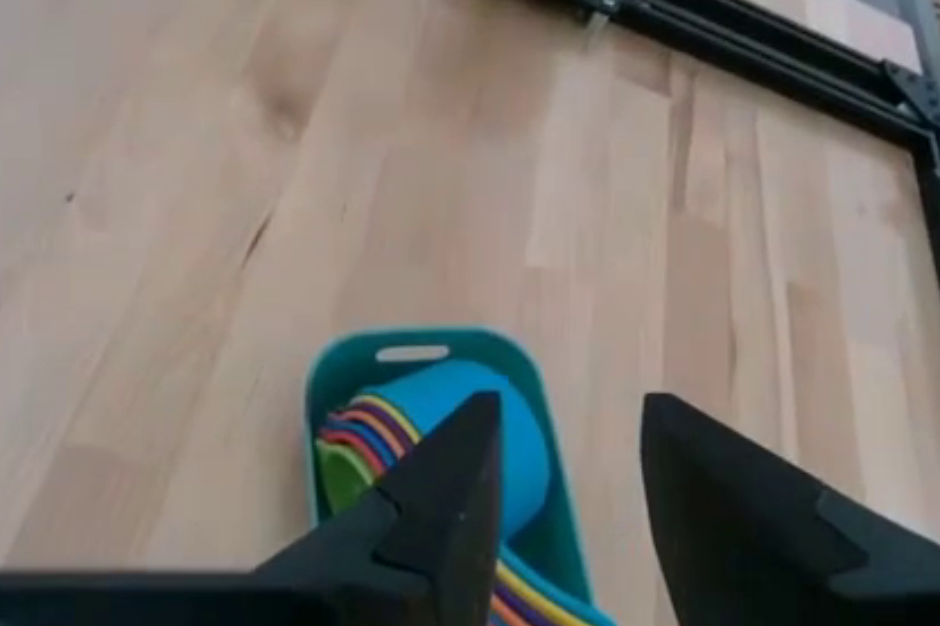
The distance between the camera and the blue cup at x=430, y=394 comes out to 0.289 metres.
